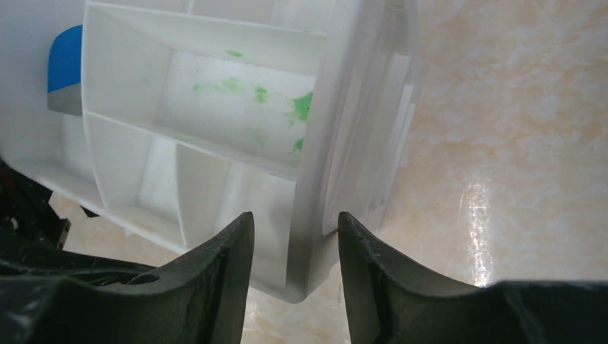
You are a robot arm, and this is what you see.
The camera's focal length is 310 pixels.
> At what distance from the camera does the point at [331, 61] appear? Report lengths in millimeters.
111
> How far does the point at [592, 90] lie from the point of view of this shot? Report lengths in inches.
11.1
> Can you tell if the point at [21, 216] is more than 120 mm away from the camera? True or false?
True.
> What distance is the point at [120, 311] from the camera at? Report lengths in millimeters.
43
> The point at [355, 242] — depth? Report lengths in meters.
0.104
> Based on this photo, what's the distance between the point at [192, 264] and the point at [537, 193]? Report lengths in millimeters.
330
